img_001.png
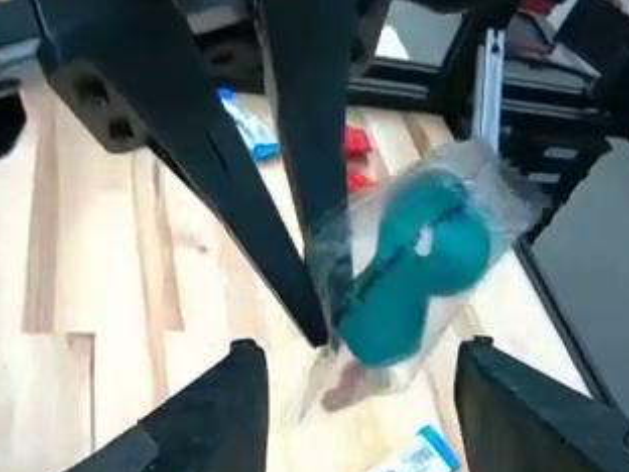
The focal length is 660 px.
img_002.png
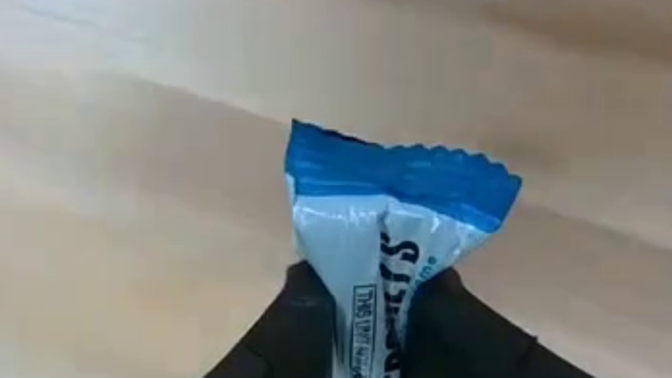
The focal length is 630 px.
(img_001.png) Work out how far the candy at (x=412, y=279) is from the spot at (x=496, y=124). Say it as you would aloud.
fifty-eight centimetres

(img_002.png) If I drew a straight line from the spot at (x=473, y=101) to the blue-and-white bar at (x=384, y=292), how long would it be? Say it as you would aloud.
five centimetres

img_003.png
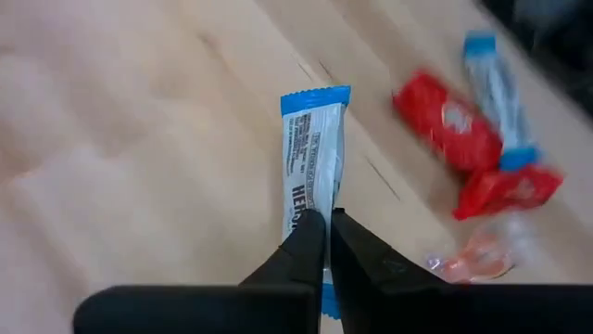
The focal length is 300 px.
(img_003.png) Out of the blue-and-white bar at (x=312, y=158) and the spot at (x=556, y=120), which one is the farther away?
the spot at (x=556, y=120)

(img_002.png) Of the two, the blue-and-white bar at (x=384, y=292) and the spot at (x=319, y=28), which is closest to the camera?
the blue-and-white bar at (x=384, y=292)

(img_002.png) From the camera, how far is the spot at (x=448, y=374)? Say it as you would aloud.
eight centimetres

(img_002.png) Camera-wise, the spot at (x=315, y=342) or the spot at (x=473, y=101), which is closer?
the spot at (x=315, y=342)

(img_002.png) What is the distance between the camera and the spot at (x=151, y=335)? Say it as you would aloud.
eighteen centimetres

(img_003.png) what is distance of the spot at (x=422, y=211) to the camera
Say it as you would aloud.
eighteen centimetres

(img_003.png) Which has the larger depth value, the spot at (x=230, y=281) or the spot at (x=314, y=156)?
the spot at (x=230, y=281)

